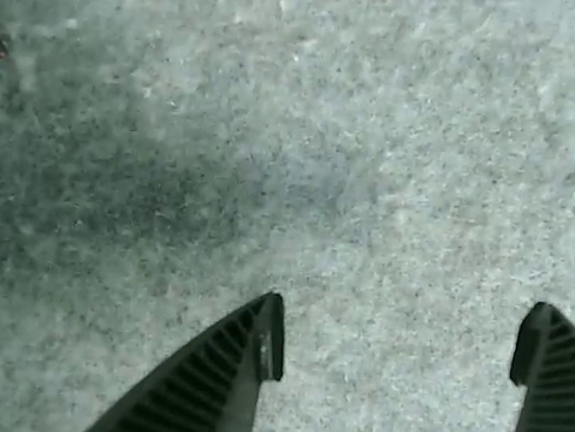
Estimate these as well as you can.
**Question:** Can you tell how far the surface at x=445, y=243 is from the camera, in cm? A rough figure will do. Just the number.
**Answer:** 18

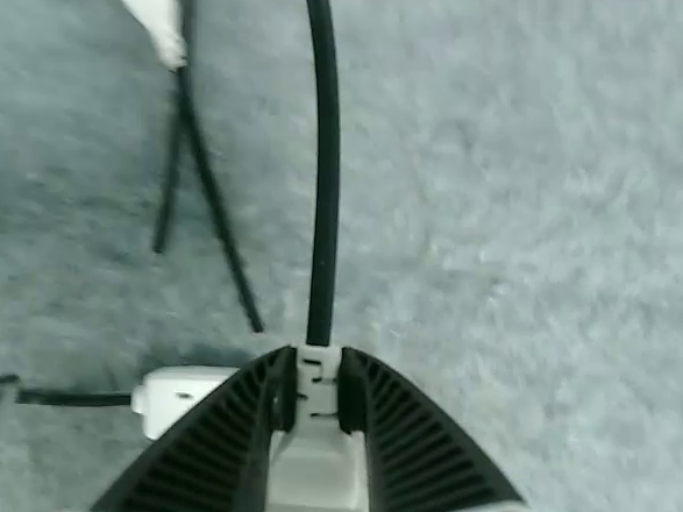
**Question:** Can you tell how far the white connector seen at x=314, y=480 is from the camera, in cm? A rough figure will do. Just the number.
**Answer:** 12

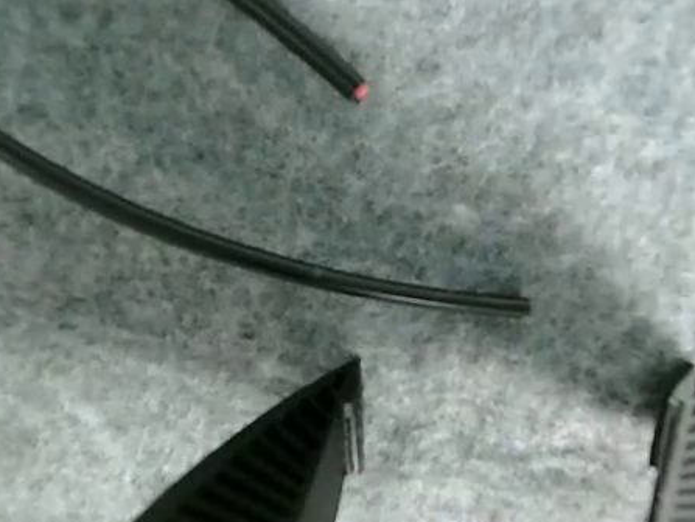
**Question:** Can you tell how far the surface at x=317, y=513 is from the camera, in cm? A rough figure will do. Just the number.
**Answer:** 10

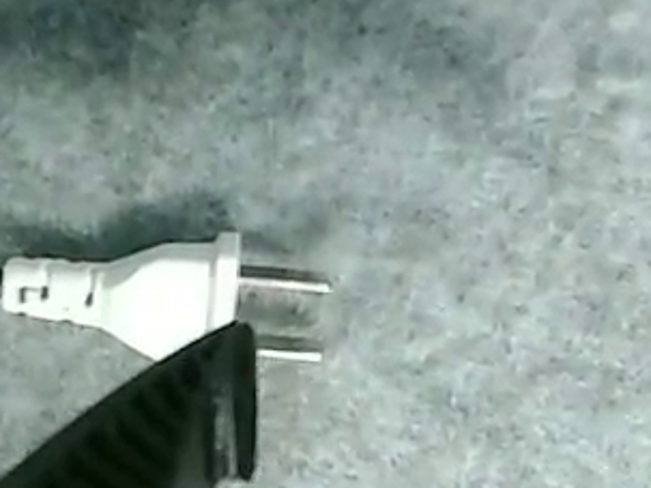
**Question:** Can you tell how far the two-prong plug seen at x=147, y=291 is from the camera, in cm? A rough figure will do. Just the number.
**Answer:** 16

